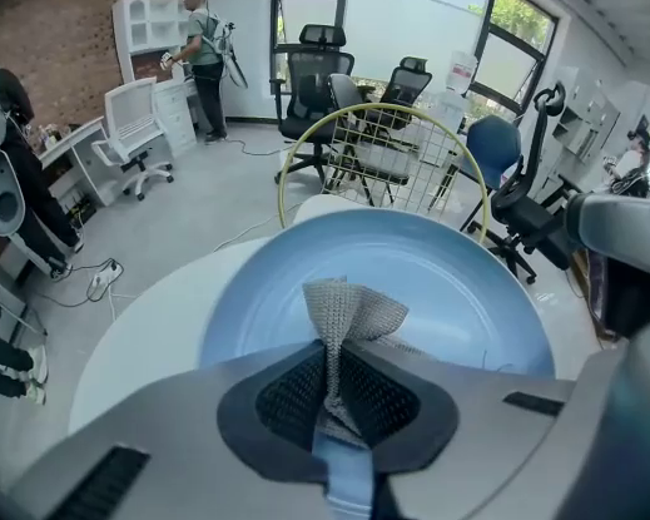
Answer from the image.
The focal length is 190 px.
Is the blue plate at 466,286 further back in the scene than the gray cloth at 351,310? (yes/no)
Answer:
Yes.
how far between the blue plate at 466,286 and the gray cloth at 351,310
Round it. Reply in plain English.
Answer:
The Euclidean distance from the blue plate at 466,286 to the gray cloth at 351,310 measures 0.13 metres.
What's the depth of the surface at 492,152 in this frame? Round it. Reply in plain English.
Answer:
From the viewpoint of this photo, the surface at 492,152 is 1.00 metres away.
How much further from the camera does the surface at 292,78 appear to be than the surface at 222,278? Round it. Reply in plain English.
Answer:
The distance from the camera to the surface at 292,78 minus the distance to the surface at 222,278 comes out to 0.88 metres.
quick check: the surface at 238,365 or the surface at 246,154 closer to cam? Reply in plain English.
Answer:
Between the surface at 238,365 and the surface at 246,154, the lens is nearest to the surface at 238,365.
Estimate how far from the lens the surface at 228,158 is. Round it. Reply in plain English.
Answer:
The surface at 228,158 is at a depth of 1.58 metres.
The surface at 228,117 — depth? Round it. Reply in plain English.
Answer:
The surface at 228,117 lies at roughly 2.25 metres from the camera.
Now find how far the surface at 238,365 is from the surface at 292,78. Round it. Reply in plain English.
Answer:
The surface at 292,78 and the surface at 238,365 are 1.71 metres apart.
